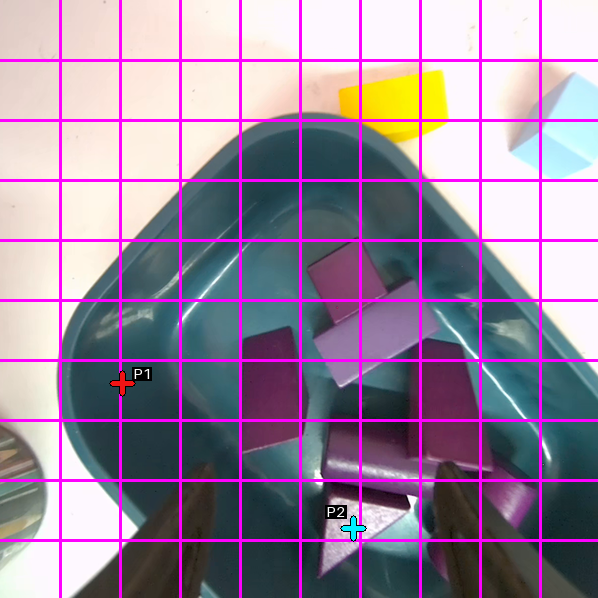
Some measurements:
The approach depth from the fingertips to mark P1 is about six centimetres.
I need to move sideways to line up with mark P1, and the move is nine centimetres left.
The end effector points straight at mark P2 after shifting one centimetre right and nine centimetres down.
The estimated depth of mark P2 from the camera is seventeen centimetres.
